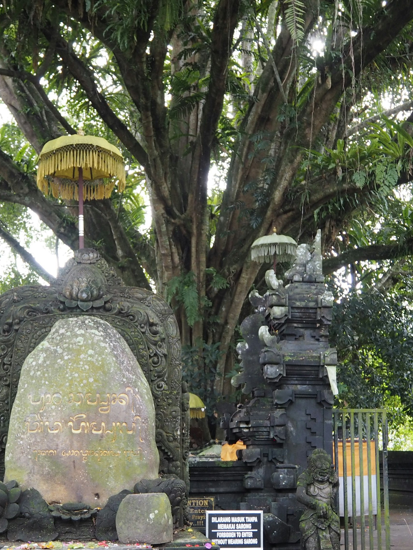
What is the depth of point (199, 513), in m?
6.586
